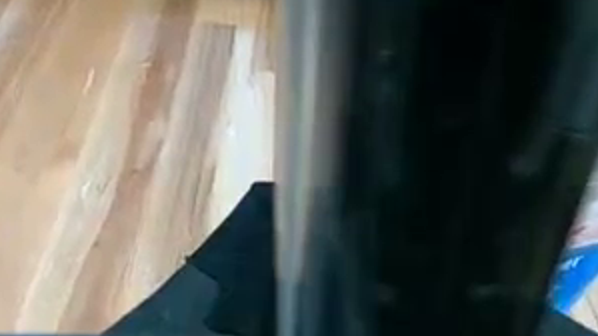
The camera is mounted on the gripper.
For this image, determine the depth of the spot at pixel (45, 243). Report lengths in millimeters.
The spot at pixel (45, 243) sits about 323 mm away.
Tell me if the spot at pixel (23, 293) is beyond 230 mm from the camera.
yep
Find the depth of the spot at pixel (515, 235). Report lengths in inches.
Its depth is about 2.0 in.
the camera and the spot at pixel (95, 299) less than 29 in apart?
yep
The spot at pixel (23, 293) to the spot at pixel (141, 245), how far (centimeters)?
6.0 cm or so.
